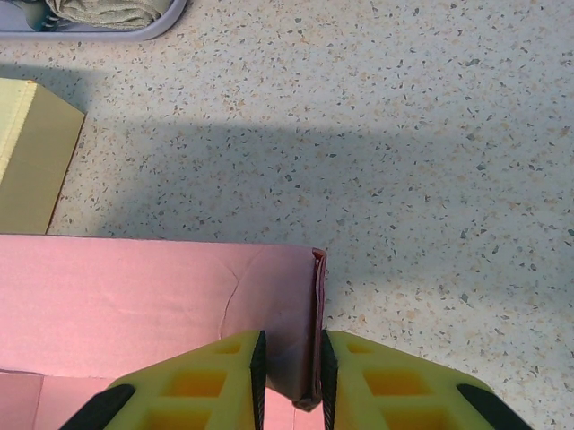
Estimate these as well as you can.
### Which way should you move, and how far in each direction, so you point directly at the pale yellow box at (40, 125)? Don't use digits.
Left: sixteen centimetres, up: three centimetres

### Along the gripper's axis, how far is the pale yellow box at (40, 125) ahead of the jaws? Don't use digits.
Fifteen centimetres

### With depth held fixed, what translation aligns the gripper with the lilac tray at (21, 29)? Don't use digits.
Left: twenty-two centimetres, up: nine centimetres

### Quick one: lateral offset from the jaws to the paper box at (96, 309)? Don't use digits.
Left: six centimetres

